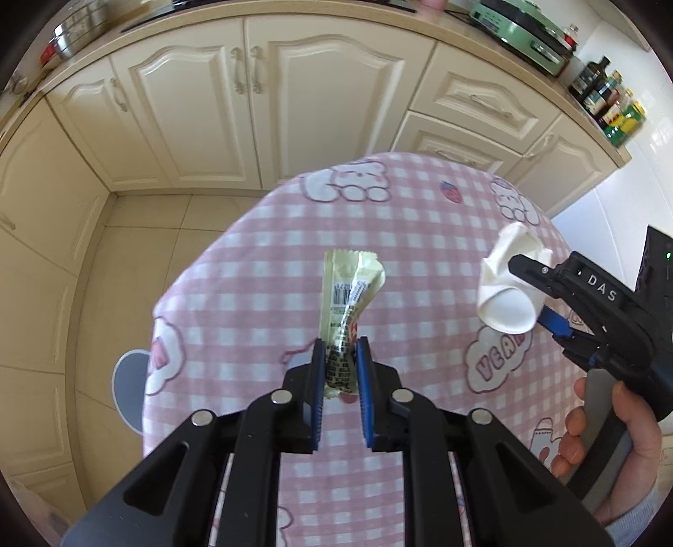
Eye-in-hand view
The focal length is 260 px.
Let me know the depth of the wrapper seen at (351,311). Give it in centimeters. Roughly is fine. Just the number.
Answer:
12
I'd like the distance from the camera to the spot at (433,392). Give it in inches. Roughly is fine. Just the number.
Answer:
7
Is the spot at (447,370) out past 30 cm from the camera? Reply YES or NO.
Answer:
NO
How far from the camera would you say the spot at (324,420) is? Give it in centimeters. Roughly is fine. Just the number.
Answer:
16
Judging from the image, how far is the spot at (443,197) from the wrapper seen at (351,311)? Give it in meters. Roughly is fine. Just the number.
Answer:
0.17
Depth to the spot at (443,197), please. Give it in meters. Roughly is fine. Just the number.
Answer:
0.23
